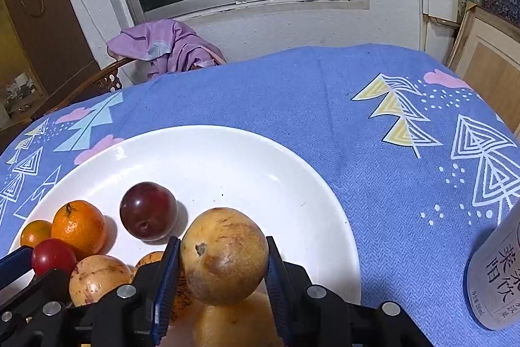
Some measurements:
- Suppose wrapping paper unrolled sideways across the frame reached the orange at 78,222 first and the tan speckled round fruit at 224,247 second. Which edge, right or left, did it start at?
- left
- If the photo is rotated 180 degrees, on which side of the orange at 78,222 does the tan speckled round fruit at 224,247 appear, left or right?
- left
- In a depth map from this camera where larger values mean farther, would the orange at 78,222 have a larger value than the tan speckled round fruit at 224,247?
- yes
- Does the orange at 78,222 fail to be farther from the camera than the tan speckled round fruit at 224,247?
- no
